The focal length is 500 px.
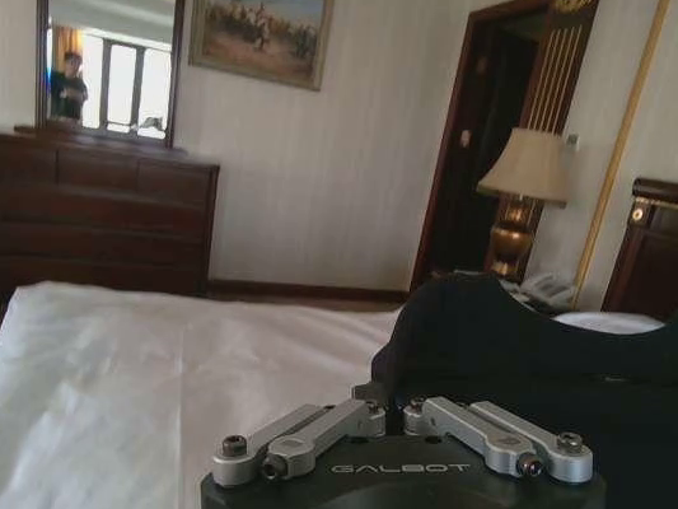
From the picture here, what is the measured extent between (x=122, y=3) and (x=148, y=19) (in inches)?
5.44

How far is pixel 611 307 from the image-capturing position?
207.7 cm

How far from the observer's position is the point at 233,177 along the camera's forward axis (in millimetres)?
3229

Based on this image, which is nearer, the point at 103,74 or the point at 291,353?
the point at 291,353

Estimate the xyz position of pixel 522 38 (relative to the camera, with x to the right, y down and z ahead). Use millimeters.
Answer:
(1175, -1379, 3219)

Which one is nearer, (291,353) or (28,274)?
(291,353)

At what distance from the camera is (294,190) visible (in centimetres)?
337.7

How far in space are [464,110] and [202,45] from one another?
5.665 ft

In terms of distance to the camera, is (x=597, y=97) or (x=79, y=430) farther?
(x=597, y=97)

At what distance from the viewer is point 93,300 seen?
1.236 m

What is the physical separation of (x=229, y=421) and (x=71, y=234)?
2102mm

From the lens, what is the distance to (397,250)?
3740mm

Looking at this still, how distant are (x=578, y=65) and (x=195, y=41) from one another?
2.078 meters

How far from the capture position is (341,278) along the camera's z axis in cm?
364.8

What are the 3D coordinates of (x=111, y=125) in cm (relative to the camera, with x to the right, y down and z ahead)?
(-128.1, -72.5, 290.3)

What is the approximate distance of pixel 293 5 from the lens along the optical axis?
3072 mm

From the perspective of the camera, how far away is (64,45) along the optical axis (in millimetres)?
2728
